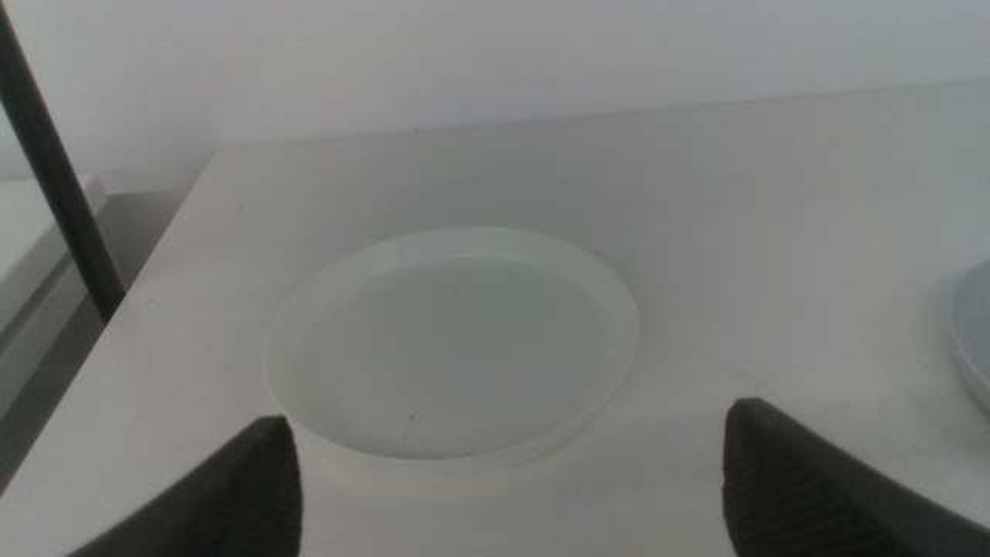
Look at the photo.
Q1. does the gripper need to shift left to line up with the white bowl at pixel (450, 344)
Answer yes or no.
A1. Yes.

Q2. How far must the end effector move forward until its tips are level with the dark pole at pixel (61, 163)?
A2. 286 mm from the fingertips.

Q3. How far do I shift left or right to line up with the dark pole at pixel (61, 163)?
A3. Estimate: 242 mm left.

